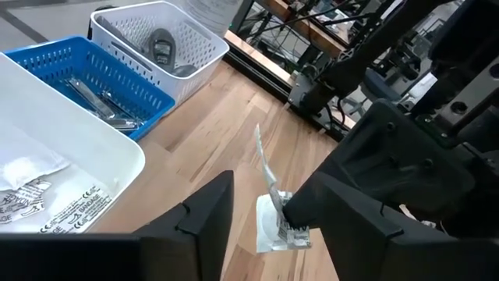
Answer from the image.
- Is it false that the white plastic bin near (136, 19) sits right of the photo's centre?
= yes
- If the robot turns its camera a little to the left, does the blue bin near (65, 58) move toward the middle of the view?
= yes
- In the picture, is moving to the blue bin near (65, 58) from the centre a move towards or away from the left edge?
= towards
